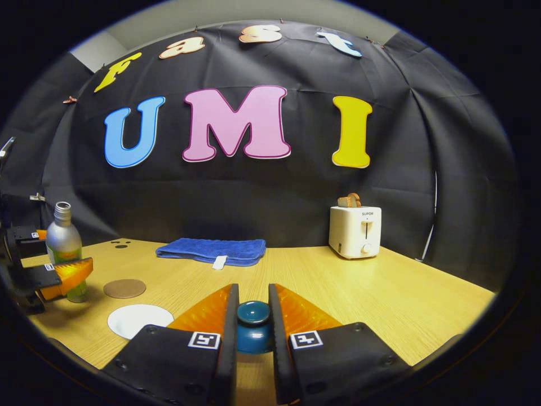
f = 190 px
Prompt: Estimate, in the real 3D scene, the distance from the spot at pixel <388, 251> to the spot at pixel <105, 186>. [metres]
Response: Approx. 1.167 metres

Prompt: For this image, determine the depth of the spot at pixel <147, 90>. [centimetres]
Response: Approx. 47.6 centimetres

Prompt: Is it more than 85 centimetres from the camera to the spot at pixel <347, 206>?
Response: No

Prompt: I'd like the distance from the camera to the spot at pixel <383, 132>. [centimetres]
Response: Approx. 55.5 centimetres

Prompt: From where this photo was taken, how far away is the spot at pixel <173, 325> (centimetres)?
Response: Approx. 6.6 centimetres

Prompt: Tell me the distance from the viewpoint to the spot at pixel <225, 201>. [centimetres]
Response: Approx. 62.0 centimetres

